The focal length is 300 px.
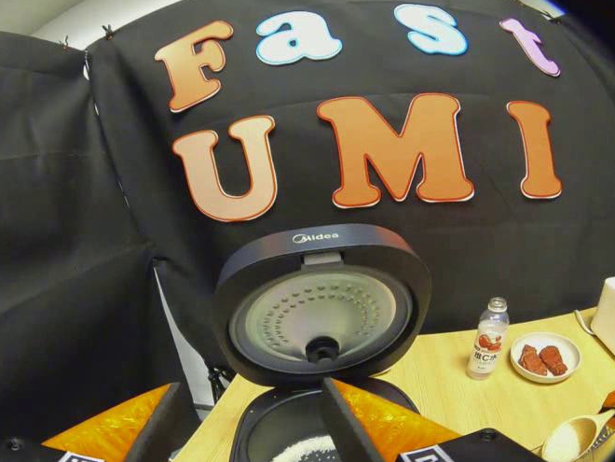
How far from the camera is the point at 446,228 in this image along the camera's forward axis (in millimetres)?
695

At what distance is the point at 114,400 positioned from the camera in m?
0.60

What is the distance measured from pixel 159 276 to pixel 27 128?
2.448 feet

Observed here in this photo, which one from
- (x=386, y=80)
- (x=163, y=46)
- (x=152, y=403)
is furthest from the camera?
(x=163, y=46)

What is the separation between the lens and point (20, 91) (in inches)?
18.47

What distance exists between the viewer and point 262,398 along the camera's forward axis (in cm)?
34.6

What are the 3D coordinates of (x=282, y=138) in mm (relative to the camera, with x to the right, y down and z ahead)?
(-56, -278, 757)

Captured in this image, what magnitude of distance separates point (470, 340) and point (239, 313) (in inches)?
26.48

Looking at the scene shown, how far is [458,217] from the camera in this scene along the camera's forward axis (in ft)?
2.23

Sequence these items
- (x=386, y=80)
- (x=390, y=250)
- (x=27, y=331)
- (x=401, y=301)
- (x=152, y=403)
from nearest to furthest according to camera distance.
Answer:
(x=152, y=403), (x=390, y=250), (x=401, y=301), (x=27, y=331), (x=386, y=80)

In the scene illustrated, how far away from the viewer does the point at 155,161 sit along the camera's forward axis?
2.863ft

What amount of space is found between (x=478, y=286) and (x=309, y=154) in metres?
0.59

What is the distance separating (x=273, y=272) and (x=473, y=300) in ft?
2.23

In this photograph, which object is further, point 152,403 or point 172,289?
point 172,289

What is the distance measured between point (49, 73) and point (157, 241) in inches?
33.24

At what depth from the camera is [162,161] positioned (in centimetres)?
87.2

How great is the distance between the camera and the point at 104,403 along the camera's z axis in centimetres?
56.3

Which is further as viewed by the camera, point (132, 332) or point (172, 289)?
point (172, 289)

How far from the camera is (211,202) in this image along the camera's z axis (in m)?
0.85

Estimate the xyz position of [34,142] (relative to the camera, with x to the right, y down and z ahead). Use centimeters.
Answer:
(-72.4, -31.8, 53.5)

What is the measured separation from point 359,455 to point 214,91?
0.94m

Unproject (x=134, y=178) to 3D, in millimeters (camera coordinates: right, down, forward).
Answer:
(-576, -219, 882)

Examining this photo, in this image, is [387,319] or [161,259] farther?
[161,259]
